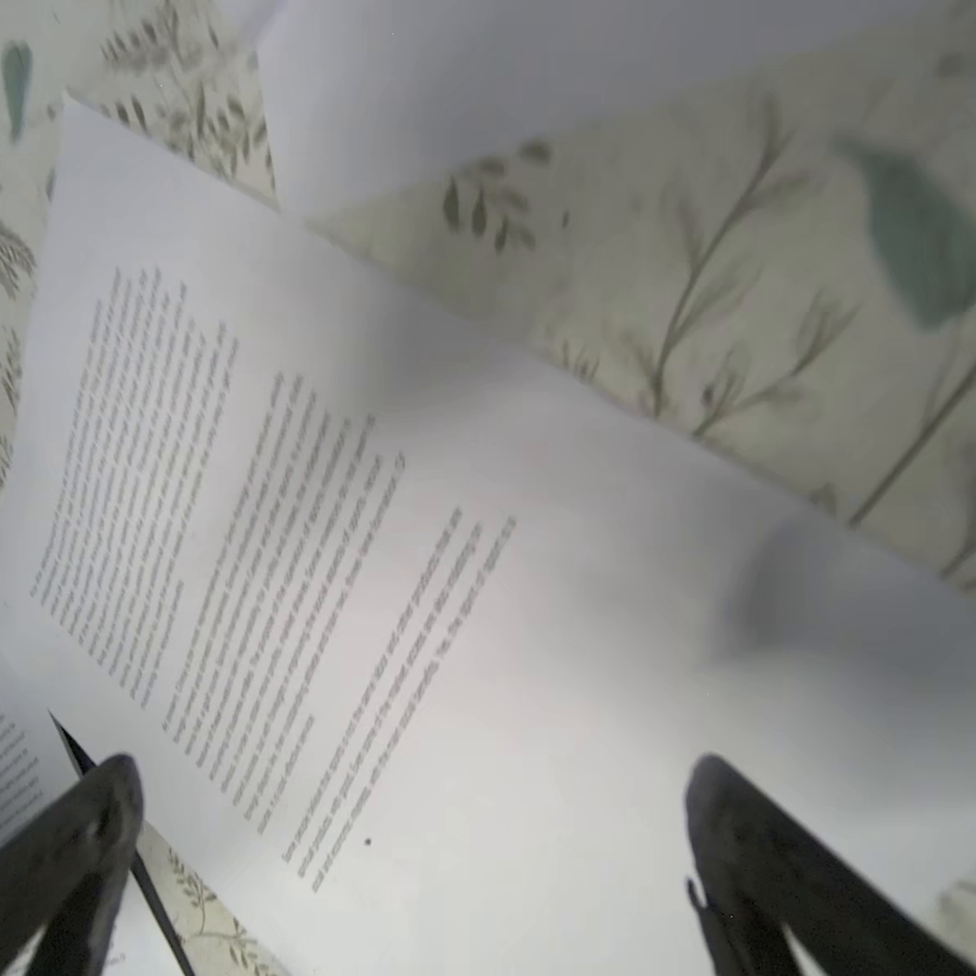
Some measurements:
(1) i need the depth for the paper at 414,607
Solution: about 5.8 inches
